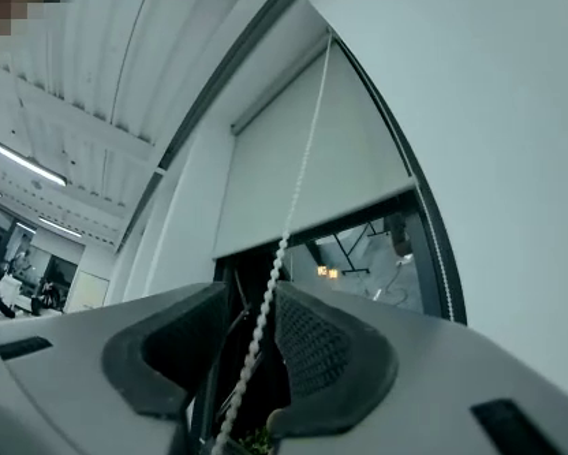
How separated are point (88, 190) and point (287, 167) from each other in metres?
3.578

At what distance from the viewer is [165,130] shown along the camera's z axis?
127.0 cm

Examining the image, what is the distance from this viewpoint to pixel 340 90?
0.566m

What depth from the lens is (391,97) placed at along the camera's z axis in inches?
6.81

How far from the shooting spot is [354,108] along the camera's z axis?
50.6cm

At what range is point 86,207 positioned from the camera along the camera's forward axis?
3064mm

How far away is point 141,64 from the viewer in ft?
3.000

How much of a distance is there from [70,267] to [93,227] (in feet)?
6.244

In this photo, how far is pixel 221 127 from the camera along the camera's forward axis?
106.0cm

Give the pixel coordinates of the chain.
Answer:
(283, 243)

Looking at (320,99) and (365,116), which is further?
(320,99)

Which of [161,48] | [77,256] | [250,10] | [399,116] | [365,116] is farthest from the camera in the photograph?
[77,256]

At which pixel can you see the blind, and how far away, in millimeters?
(296,163), 635 millimeters

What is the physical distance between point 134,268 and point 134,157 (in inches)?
40.21

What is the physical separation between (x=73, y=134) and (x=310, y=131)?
2571mm

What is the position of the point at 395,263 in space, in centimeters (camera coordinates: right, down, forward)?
(166.1, 56.9, 304.3)

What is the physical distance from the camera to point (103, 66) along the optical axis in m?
0.846

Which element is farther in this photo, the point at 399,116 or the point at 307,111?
the point at 307,111

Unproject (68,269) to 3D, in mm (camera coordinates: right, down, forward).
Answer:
(-6132, 1638, 4220)
